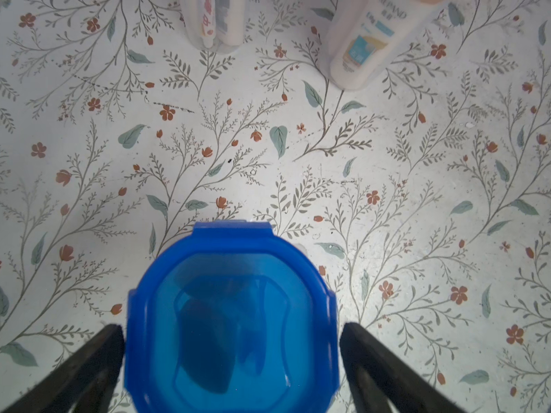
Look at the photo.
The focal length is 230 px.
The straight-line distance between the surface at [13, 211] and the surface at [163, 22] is 0.250 m.
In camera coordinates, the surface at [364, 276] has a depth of 0.250 m.
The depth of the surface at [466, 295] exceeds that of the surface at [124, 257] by 0.053 m.
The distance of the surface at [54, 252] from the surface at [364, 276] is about 0.314 m.
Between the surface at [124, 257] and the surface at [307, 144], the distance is 0.218 m.
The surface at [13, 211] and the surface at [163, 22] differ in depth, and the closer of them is the surface at [13, 211].
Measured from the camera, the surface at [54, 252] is 0.201 m away.
